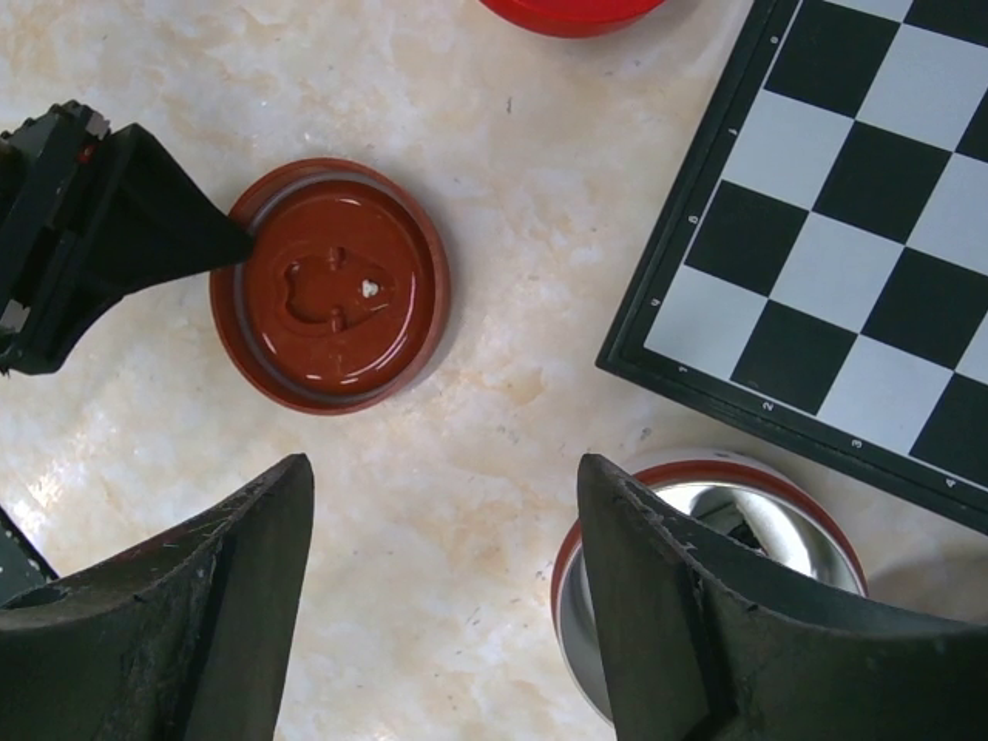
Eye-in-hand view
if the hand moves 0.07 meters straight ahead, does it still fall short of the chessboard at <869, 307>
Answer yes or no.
yes

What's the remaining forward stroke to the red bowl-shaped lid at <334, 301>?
0.151 meters.

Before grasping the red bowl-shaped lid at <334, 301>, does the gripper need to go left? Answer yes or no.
yes

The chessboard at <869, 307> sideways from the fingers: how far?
Looks like 0.157 meters to the right.

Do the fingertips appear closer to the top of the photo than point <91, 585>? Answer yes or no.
Yes.

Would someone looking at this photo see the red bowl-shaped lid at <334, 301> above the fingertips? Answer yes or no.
Yes.

